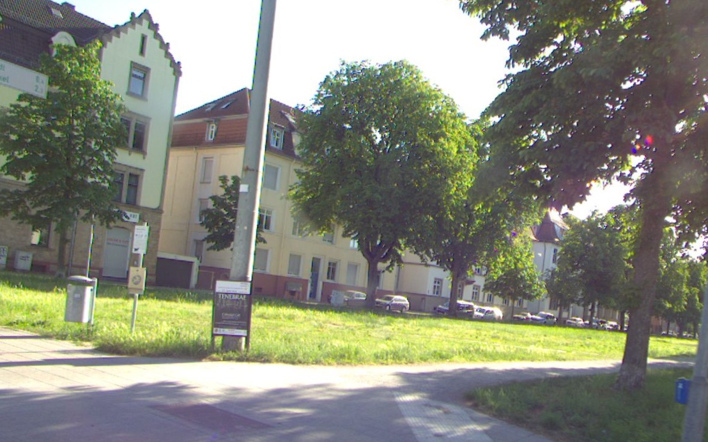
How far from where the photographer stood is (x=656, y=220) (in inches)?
435

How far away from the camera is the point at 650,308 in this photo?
1100 cm

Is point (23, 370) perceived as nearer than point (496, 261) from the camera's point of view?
Yes

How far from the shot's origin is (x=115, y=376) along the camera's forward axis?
807 centimetres

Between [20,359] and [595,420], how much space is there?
761 centimetres

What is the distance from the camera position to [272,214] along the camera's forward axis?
53.7 m

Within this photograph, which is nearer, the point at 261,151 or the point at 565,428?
the point at 565,428

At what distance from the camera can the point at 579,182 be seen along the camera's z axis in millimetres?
9178

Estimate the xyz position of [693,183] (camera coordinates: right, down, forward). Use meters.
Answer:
(6.87, -0.76, 12.24)

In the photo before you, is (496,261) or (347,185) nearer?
(347,185)

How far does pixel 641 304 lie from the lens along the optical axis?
36.2ft

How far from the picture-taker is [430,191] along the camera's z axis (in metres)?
37.9

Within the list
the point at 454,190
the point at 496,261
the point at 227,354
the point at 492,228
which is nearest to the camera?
the point at 227,354

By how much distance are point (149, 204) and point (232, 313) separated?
122 feet

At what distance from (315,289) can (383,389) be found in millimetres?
48677

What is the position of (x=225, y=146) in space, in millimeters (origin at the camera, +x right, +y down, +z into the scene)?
(-10099, -5589, 53011)

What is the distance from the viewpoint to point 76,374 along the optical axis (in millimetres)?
7956

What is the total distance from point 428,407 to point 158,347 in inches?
174

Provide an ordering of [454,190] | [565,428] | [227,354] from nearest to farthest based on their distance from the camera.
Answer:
1. [565,428]
2. [227,354]
3. [454,190]

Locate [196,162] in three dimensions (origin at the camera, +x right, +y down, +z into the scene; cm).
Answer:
(-1303, -456, 5588)

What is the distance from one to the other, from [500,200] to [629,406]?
5211 millimetres

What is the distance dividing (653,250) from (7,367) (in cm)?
1018

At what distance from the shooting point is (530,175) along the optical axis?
1189cm
